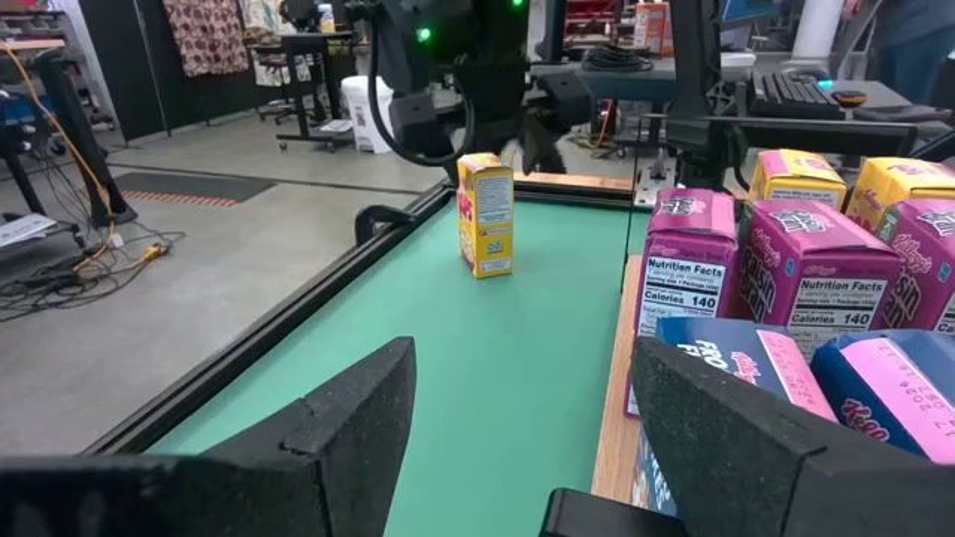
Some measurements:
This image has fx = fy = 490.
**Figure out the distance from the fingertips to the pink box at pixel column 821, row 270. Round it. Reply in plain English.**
About 17 cm from the pink box at pixel column 821, row 270.

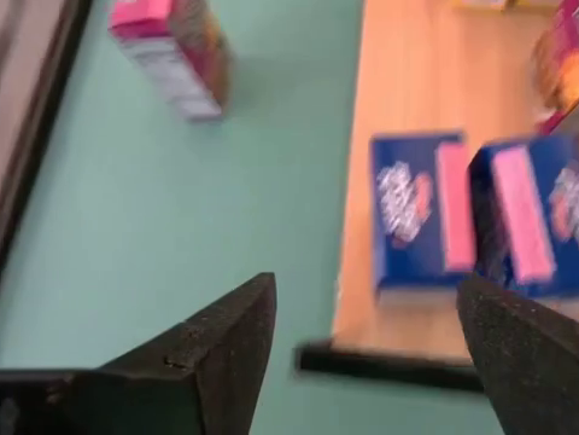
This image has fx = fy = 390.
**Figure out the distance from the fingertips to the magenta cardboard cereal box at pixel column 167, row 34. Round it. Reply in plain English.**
About 26 cm from the magenta cardboard cereal box at pixel column 167, row 34.

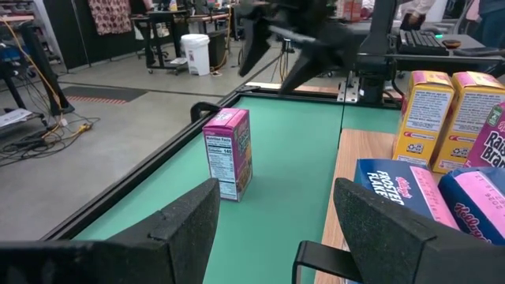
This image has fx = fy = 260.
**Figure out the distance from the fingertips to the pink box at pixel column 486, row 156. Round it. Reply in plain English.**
About 27 cm from the pink box at pixel column 486, row 156.

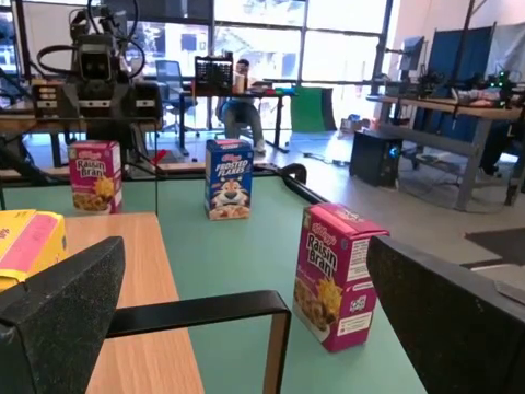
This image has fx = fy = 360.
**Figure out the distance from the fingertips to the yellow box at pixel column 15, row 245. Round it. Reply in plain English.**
About 11 cm from the yellow box at pixel column 15, row 245.

